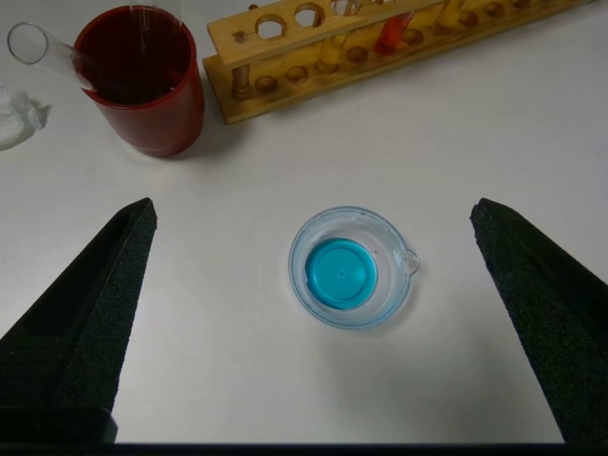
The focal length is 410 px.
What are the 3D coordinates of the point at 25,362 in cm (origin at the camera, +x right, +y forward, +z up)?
(-4.7, 6.6, -2.3)

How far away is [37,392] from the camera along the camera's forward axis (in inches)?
2.43

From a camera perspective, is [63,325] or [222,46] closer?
[63,325]

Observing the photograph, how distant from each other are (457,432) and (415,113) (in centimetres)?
26.7

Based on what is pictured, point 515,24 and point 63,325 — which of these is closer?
point 63,325

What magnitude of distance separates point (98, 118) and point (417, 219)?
291 mm

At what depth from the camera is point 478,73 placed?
0.398m

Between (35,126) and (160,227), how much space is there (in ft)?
0.470

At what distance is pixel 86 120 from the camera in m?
0.347

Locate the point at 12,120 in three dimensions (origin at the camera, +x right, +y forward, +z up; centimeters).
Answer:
(-24.5, 32.7, 9.1)

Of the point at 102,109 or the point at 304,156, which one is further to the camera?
the point at 304,156

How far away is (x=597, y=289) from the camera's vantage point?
0.282 ft

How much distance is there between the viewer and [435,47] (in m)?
0.386

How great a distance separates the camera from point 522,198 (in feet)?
1.206

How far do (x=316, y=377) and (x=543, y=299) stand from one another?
244 mm

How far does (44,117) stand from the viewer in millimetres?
344

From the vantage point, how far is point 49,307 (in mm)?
78
